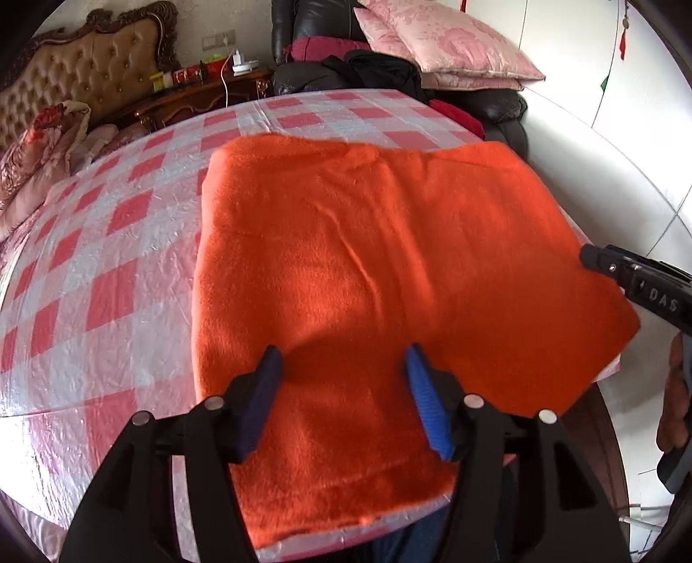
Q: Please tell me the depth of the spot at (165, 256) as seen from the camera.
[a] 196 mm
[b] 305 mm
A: a
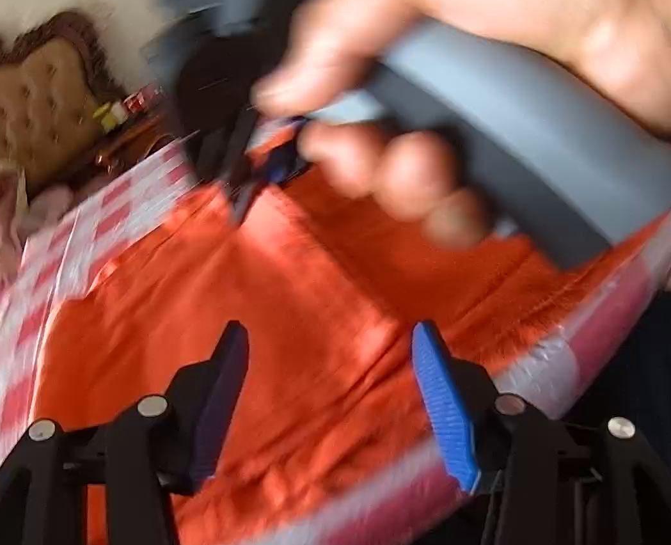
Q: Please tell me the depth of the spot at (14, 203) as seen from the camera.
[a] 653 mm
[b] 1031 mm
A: b
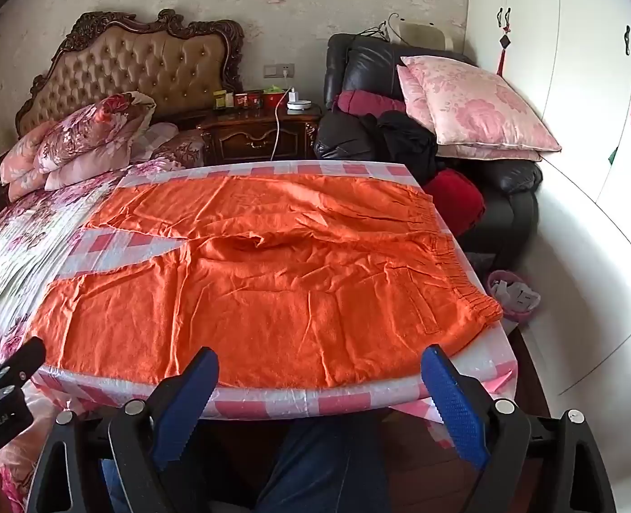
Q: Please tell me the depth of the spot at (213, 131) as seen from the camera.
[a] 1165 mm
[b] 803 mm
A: a
